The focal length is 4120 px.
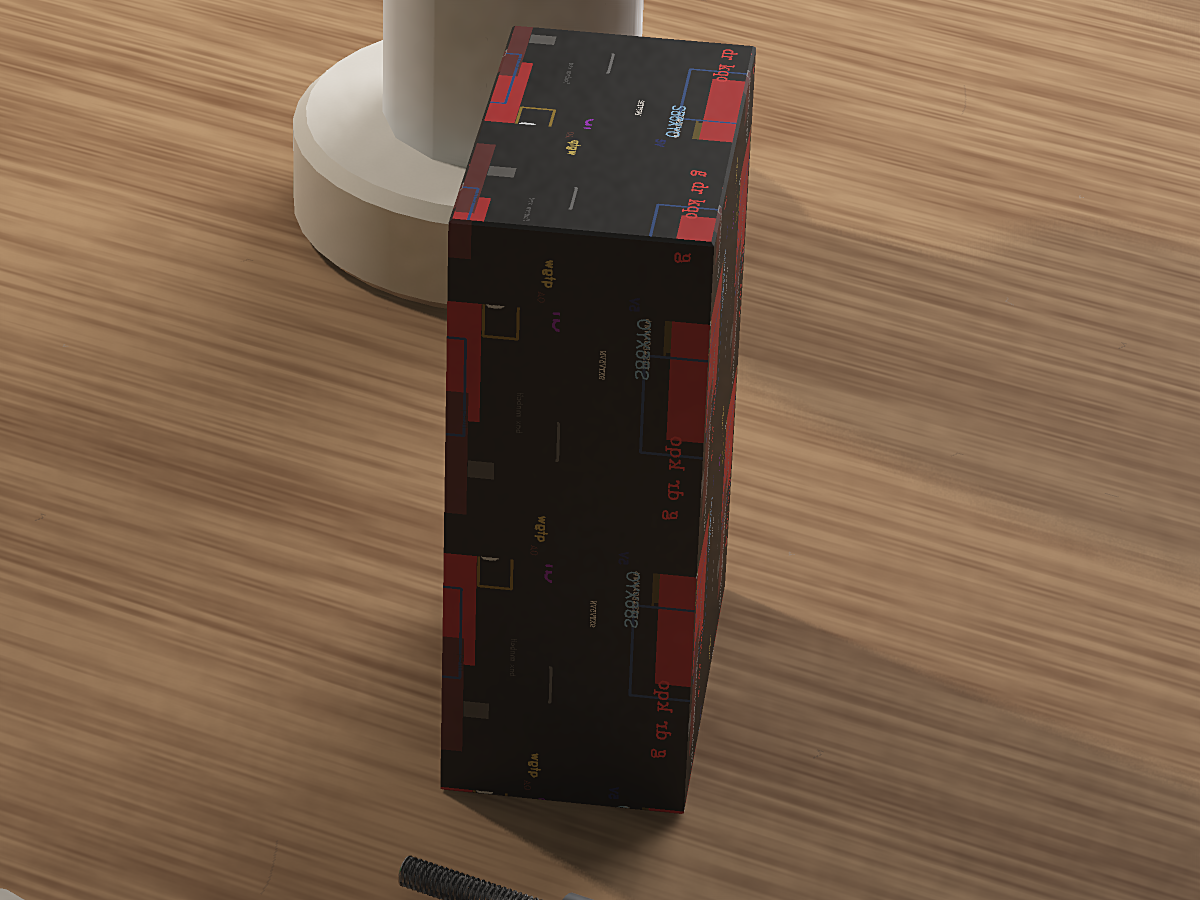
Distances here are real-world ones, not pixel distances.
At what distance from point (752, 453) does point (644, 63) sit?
7.28 inches

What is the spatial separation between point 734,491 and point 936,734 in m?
0.122

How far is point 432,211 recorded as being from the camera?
1208 millimetres

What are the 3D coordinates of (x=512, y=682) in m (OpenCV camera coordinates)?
(-0.021, 0.057, 1.005)

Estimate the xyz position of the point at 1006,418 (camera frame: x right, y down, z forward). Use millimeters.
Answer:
(117, -9, 1184)

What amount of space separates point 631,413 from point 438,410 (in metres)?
0.224

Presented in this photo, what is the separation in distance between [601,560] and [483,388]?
0.053m

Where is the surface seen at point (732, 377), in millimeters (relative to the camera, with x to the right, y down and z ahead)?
(34, -18, 1050)

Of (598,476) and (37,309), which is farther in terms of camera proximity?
(37,309)

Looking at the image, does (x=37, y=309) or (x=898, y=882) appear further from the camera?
(x=37, y=309)

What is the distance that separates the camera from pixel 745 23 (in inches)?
54.93

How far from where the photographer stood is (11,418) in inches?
45.93

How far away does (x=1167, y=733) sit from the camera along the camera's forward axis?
1.056m

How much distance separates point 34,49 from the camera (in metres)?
1.362

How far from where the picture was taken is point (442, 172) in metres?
1.225

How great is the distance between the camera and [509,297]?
0.947m

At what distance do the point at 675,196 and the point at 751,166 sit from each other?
36.0 cm

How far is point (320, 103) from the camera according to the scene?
4.134 ft

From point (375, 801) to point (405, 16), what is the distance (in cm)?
29.2

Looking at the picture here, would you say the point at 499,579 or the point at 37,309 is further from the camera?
the point at 37,309

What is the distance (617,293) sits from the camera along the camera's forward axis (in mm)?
943
